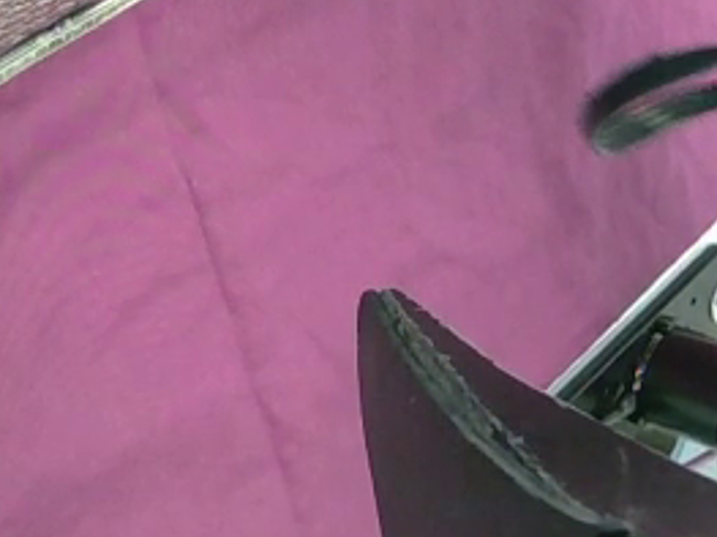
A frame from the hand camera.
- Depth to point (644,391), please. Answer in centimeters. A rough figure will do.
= 66
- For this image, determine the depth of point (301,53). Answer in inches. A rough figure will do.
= 16
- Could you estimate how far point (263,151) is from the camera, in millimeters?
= 413
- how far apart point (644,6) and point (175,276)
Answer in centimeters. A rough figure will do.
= 33
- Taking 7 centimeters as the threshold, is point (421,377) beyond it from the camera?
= yep
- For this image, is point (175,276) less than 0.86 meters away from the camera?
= yep
